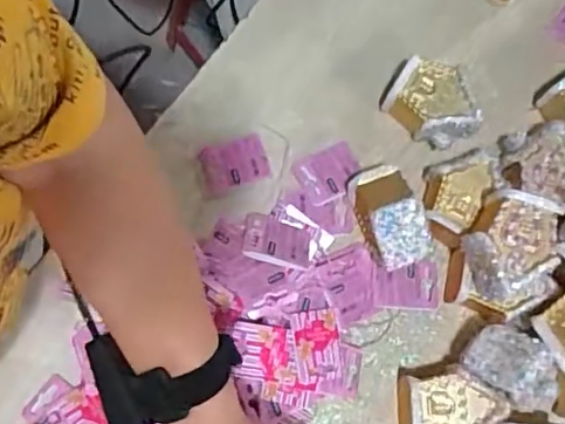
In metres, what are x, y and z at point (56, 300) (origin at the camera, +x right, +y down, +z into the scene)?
(-0.203, 0.080, 0.581)

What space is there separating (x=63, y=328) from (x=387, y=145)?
1.124ft

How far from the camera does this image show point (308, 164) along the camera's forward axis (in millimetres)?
620

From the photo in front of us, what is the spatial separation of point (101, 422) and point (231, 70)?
341 mm

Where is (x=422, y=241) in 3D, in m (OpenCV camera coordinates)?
(0.117, 0.026, 0.561)

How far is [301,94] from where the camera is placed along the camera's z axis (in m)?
0.64

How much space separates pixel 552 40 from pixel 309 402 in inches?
16.39

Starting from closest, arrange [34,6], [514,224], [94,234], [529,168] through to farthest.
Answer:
[34,6] → [94,234] → [514,224] → [529,168]

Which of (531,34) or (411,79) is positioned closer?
(411,79)

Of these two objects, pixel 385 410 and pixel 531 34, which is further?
pixel 531 34

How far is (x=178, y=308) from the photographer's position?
14.63 inches

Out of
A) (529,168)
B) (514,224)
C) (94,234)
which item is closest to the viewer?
(94,234)

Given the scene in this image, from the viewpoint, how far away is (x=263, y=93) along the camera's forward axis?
0.64 meters

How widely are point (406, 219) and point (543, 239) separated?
4.13 inches

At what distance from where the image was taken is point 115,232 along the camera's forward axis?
1.171 ft

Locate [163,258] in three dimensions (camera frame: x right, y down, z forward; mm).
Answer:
(-67, 26, 366)

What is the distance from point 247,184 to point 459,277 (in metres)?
0.20

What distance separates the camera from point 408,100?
60.0 centimetres

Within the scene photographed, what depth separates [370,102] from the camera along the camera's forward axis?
647 millimetres

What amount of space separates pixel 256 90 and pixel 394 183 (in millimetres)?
164

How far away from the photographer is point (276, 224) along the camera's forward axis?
59.0 centimetres

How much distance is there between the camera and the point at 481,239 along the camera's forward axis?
0.53 metres

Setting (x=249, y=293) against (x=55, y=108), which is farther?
(x=249, y=293)
